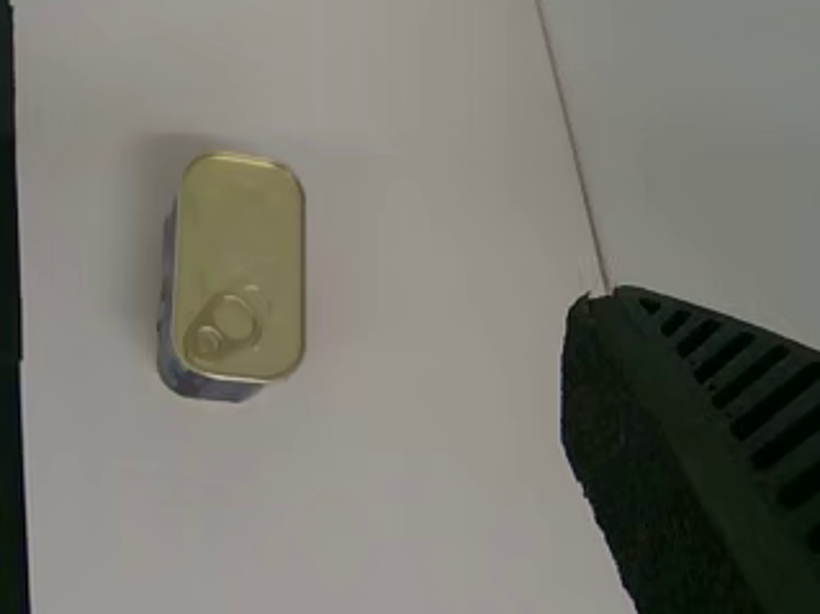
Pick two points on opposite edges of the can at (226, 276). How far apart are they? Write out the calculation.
Real span ≈ 5.8 cm
Endpoints: (162, 273), (300, 280)
Span in pixels = √((300 - 162)² + (280 - 273)²) = 138 px
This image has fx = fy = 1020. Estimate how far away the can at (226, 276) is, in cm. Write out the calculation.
Distance from the camera = focal length × real span / span in pixels = 1020 × 5.8 / 138 = 42.9 cm
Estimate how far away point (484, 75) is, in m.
0.566
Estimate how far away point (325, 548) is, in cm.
43.8
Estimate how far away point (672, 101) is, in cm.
49.9
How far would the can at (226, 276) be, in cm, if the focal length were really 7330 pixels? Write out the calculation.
Distance from the camera = focal length × real span / span in pixels = 7330 × 5.8 / 138 = 308.1 cm
